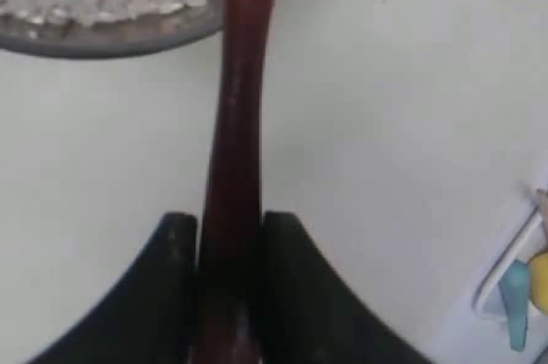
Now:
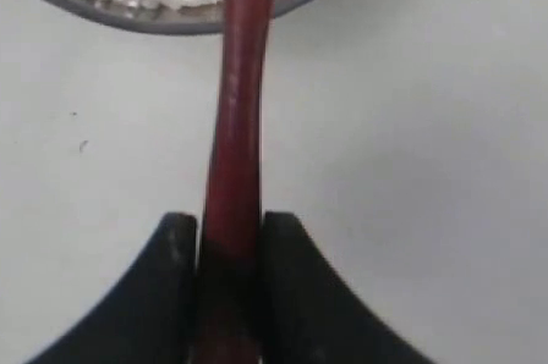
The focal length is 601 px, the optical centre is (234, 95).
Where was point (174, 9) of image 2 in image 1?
[86, 25]
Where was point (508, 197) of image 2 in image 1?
[397, 187]
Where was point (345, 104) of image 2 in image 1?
hidden
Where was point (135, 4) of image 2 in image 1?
[40, 20]
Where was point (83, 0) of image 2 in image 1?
out of view
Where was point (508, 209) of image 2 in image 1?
[396, 198]
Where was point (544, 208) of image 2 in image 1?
[427, 195]
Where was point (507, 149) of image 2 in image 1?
[399, 143]
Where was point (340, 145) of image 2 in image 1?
hidden
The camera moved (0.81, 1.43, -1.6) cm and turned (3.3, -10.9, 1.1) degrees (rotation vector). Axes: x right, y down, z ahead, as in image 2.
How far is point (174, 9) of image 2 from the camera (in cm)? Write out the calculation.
In image 1: (86, 25)
Lens distortion: small
With the camera's turn undone = (86, 25) rotated by (-3.3, 10.9, -1.1) degrees = (203, 63)
Disparity in y = 63 − 9 = 54 px
Pixels from centre = 63 − 95 = -32 px
Depth = (focal length × move down − pixels from centre × move ahead) / disparity = (601 × 1.43 − (-32) × (-1.6)) / 54 = (859.43 − 51.2) / 54 = 808.23 / 54 = 15.0 cm
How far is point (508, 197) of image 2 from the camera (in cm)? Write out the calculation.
In image 1: (397, 187)
Lens distortion: small
With the camera's turn undone = (397, 187) rotated by (-3.3, 10.9, -1.1) degrees = (533, 227)
Disparity in y = 227 − 197 = 30 px
Pixels from centre = 227 − 95 = 132 px
Depth = (focal length × move down − pixels from centre × move ahead) / disparity = (601 × 1.43 − 132 × (-1.6)) / 30 = (859.43 − (-211.2)) / 30 = 1070.63 / 30 = 35.7 cm
